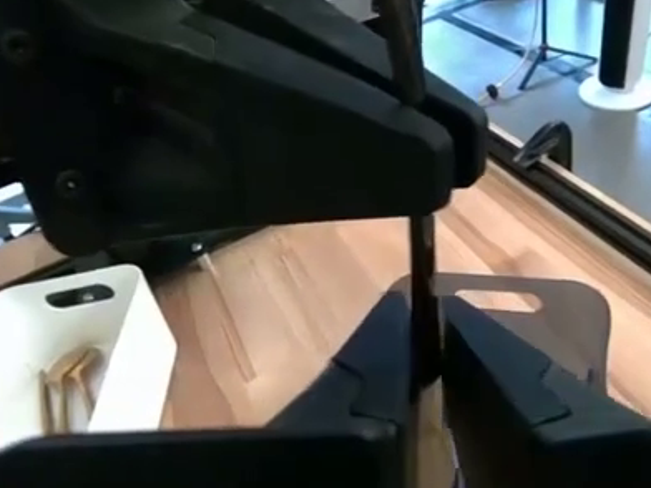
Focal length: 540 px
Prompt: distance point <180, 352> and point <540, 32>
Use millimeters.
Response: 2462

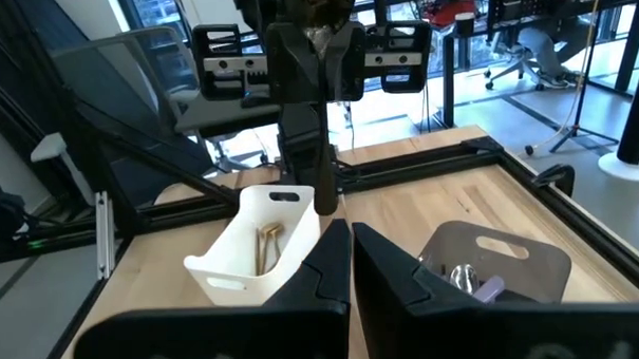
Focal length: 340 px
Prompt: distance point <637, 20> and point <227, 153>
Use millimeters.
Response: 3144

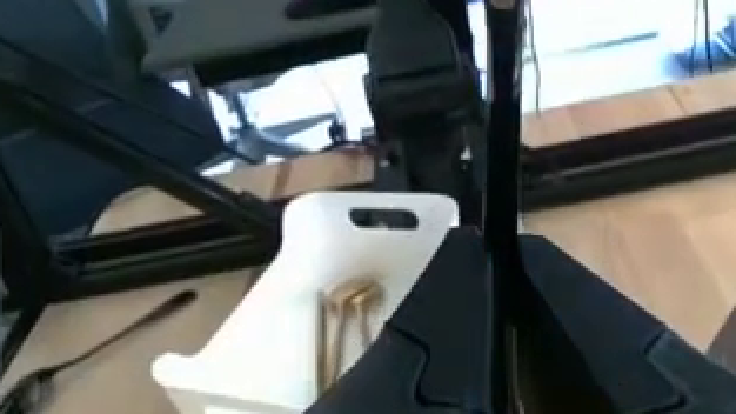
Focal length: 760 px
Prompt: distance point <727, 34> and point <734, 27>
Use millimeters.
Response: 60

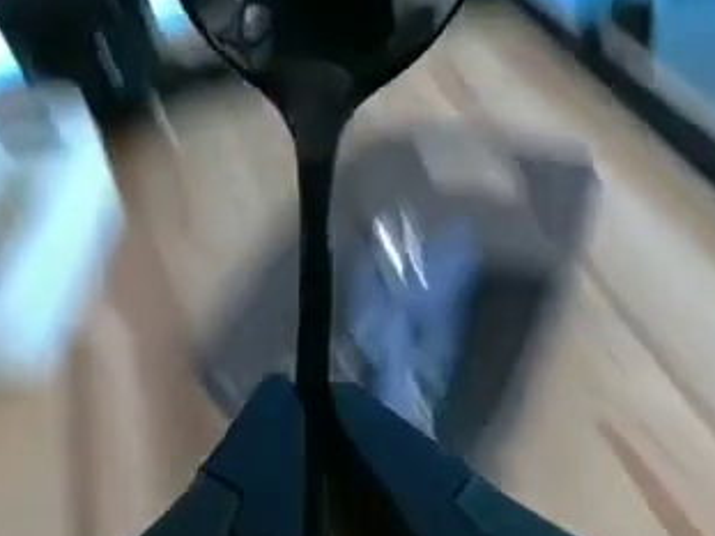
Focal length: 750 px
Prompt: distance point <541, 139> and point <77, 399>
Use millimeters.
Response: 352

